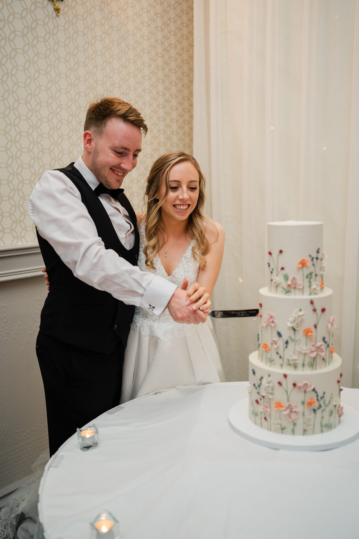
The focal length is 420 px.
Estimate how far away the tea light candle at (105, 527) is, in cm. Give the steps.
Edge pixels: (94, 525), (113, 525)
Actual size ≈ 4.1 cm
Size in the image = 113 - 94 = 19 px
Depth = focal length × actual size / size in the image = 420 × 4.1 / 19 = 90.6 cm
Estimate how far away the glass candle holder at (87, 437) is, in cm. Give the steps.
Edge pixels: (91, 424), (97, 447)
Actual size ≈ 7.0 cm
Size in the image = √((97 - 91)² + (447 - 424)²) = 24 px
Depth = focal length × actual size / size in the image = 420 × 7.0 / 24 = 122.5 cm
